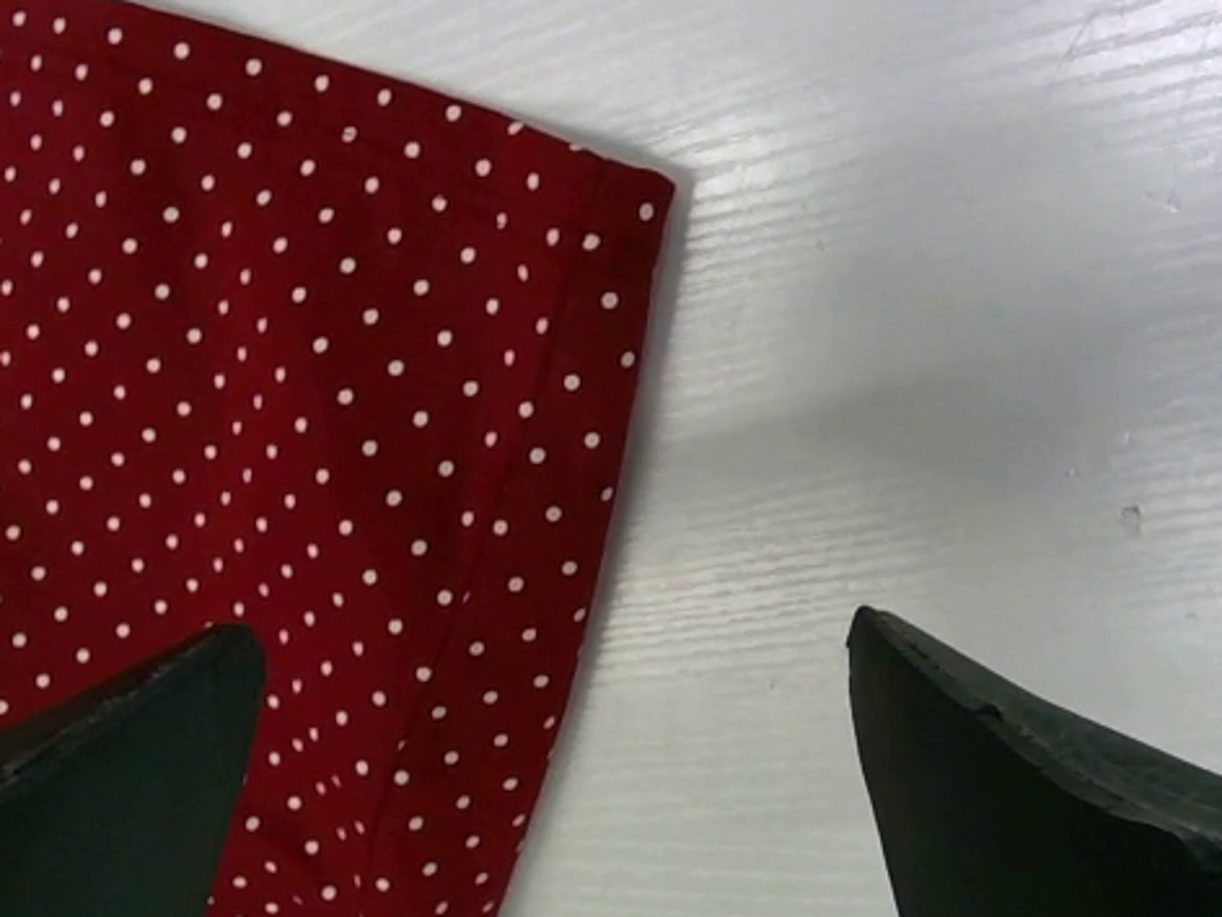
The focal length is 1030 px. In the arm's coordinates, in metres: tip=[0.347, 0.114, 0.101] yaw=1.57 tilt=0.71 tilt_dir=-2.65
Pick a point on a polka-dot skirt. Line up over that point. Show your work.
Polka-dot skirt: at (172, 325)
Going straight down, the gripper lands at: (696, 513)
Gap right in the image ≈ -0.118 m
Gap up in the image ≈ 0.038 m
Image right, in the arm's axes = (cos(yaw), sin(yaw)) = (cos(1.57), sin(1.57)) = (0.001, 1.000)
Image up, in the arm's axes = (-sin(yaw), cos(yaw)) = (-1.000, 0.001)
Move = gap right · image right + gap up · image up = -0.118 · (0.001, 1.000) + 0.038 · (-1.000, 0.001) = (-0.038, -0.118) m
Goal = tip + move = (0.347, 0.114) + (-0.038, -0.118) = (0.309, -0.004) m
Distance to move = √((-0.038)² + (-0.118)²) = 0.124 m
Lined up to begin with (within 0.02 m)? 0.124 ≥ 0.02, so no
